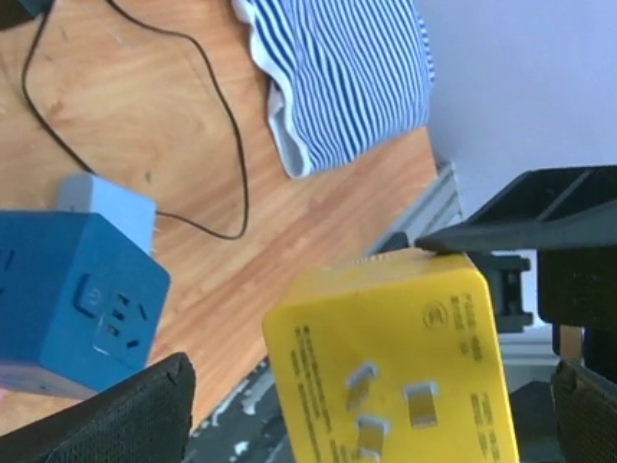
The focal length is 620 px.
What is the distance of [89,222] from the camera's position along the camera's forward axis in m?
0.23

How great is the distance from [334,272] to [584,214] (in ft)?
0.25

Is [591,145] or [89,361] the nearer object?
[89,361]

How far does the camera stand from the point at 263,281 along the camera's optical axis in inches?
18.59

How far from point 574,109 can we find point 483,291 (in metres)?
0.67

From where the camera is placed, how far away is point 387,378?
0.519ft

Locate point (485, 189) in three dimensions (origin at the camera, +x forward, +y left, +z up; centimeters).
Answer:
(85.0, -24.7, 5.9)

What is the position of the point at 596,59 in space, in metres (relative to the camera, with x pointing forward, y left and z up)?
(0.704, -0.335, 0.200)

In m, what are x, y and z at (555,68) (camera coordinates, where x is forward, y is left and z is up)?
(0.730, -0.297, 0.196)

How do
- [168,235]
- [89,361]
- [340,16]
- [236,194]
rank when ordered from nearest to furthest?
1. [89,361]
2. [168,235]
3. [236,194]
4. [340,16]

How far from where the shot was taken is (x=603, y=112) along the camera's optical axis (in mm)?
725

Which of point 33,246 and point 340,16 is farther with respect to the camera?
point 340,16

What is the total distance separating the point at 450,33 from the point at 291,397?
69.8 centimetres

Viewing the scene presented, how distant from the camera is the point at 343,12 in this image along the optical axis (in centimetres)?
58.5

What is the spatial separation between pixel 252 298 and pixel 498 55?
482mm

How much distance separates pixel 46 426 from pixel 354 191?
0.52m

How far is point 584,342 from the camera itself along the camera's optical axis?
0.750 ft

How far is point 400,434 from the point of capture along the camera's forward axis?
160 millimetres

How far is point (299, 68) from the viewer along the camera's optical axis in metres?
0.53

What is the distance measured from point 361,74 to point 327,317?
0.46m

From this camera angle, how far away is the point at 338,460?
6.37 inches

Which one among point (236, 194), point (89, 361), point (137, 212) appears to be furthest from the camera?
point (236, 194)

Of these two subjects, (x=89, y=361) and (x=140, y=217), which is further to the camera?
(x=140, y=217)
